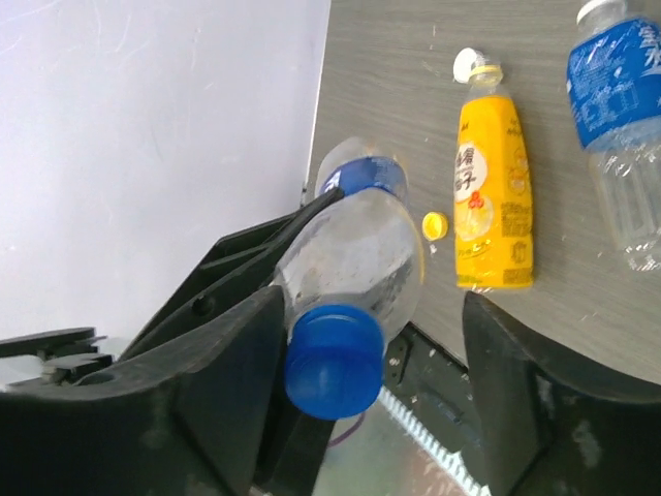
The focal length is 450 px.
To list the yellow plastic bottle seen at (491, 178) after the blue cap seen at (336, 346) when naming things across the image from one edge to the other, which edge, right or left, do you begin at? -> left
Using a heat-style depth colormap where near is light and far is dark, would the blue cap seen at (336, 346) or the yellow plastic bottle seen at (491, 178) be the darker patch? Answer the blue cap seen at (336, 346) or the yellow plastic bottle seen at (491, 178). -> the yellow plastic bottle
Trimming the picture strip by strip from its bottom, does the blue cap seen at (336, 346) survive longer than the yellow plastic bottle seen at (491, 178)? -> no
If the yellow plastic bottle seen at (491, 178) shifted slightly left in the frame, would the horizontal distance between the yellow plastic bottle seen at (491, 178) and the blue cap seen at (336, 346) shrink? -> yes
A laser rangefinder at the camera fires one pulse that strikes both the yellow plastic bottle seen at (491, 178) and the blue cap seen at (336, 346). Does the reflection off the yellow plastic bottle seen at (491, 178) come back earlier? -> no
Pulling a blind down over this picture from the top, which disappears first: the yellow plastic bottle seen at (491, 178) or the blue cap seen at (336, 346)? -> the yellow plastic bottle
